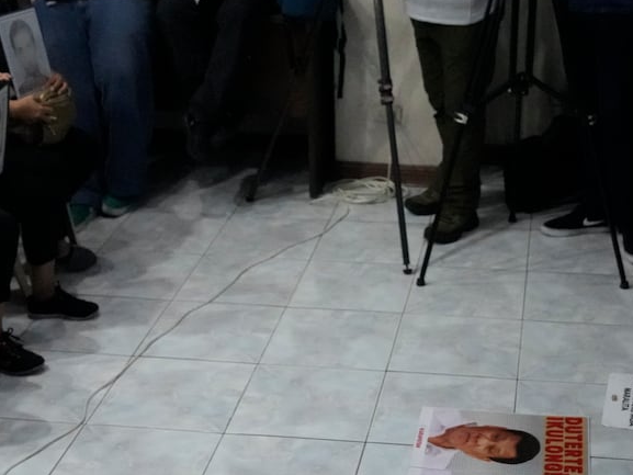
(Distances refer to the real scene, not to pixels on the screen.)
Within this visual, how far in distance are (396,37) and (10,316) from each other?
185 centimetres

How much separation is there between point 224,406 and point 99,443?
0.35 meters

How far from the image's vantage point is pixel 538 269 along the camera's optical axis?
4.06 metres

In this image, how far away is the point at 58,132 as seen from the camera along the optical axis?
3882mm

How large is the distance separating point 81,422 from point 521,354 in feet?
4.11

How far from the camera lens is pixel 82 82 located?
4.73 metres

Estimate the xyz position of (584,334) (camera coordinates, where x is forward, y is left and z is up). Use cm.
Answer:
(359, -81, -29)

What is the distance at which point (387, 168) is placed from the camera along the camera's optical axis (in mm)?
4952

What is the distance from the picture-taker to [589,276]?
3976 mm

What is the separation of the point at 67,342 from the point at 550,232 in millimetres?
1774

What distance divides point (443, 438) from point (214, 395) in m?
0.68

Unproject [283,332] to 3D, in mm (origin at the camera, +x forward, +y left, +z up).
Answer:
(3706, 98, -291)

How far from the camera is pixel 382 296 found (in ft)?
12.8

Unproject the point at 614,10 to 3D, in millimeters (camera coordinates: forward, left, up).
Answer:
(3847, -978, 744)

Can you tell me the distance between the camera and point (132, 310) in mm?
3898

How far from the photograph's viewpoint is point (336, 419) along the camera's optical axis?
320cm

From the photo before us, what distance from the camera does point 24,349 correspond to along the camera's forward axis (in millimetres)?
3596

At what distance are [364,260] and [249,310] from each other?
0.54 m
